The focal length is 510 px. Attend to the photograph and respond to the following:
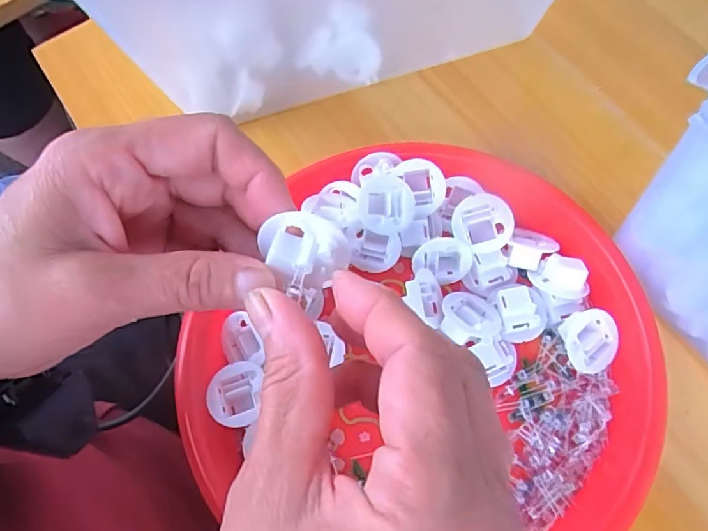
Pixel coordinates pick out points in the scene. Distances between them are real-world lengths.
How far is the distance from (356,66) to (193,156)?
208 mm

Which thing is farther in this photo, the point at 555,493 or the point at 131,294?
the point at 555,493

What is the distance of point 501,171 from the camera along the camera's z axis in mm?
303

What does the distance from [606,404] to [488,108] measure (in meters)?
0.21

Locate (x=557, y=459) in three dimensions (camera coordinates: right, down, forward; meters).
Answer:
(0.103, 0.098, 0.258)

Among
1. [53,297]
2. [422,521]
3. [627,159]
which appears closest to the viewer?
[422,521]

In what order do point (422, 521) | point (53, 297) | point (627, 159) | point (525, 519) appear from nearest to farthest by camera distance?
point (422, 521), point (53, 297), point (525, 519), point (627, 159)

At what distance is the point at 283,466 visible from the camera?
0.13m

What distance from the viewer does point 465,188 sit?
0.996ft

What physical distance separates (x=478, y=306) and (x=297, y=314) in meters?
0.16

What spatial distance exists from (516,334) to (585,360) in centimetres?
3.7

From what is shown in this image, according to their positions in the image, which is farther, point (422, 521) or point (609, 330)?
point (609, 330)

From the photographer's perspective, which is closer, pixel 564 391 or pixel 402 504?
pixel 402 504

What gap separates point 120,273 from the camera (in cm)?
15.8

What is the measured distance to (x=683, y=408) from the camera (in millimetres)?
272

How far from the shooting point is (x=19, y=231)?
0.15 metres

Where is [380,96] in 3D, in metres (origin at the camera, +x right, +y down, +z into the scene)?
(0.018, -0.116, 0.348)

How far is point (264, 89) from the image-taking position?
337 millimetres

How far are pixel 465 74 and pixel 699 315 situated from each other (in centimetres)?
21.2

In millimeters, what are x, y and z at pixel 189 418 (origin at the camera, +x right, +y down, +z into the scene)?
(-92, 85, 285)

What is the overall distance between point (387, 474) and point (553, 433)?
18.6 cm

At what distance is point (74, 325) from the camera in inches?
6.18

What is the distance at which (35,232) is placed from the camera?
0.15 metres
